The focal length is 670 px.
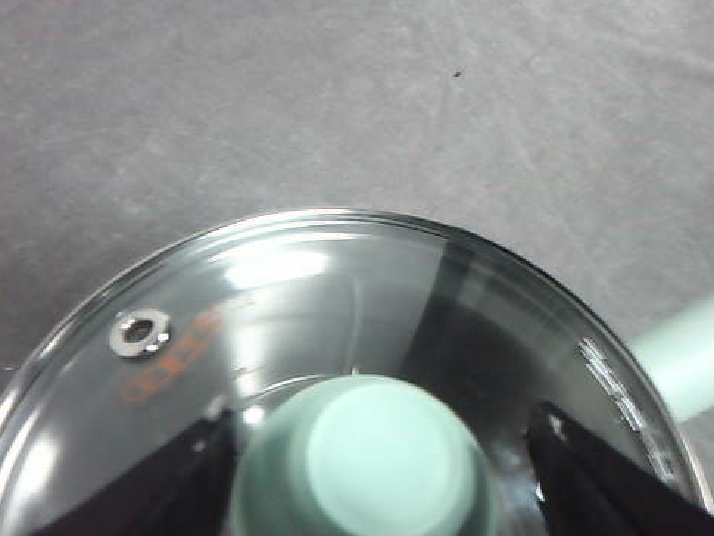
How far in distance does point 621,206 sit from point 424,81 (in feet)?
0.467

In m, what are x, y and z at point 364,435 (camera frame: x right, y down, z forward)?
(0.001, 0.027, 0.108)

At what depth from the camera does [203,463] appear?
0.344ft

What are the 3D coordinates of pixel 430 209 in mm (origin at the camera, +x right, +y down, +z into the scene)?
(41, -32, 367)

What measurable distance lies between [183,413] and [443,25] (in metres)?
0.353

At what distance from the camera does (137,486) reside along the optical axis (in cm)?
9.4

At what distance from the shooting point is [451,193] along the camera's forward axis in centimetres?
37.5

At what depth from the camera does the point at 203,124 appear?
0.382 m

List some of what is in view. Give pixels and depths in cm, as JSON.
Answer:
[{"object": "lid", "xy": [327, 311], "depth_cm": 19.2}]

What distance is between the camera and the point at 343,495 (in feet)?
0.335

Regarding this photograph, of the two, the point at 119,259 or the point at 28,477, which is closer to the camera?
the point at 28,477

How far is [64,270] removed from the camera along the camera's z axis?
0.325 metres

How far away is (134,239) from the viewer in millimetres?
338

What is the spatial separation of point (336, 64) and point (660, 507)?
374 millimetres

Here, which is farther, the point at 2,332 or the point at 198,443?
the point at 2,332

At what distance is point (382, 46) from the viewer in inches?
16.97

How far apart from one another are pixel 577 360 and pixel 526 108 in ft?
0.910

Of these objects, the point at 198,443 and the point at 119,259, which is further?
the point at 119,259
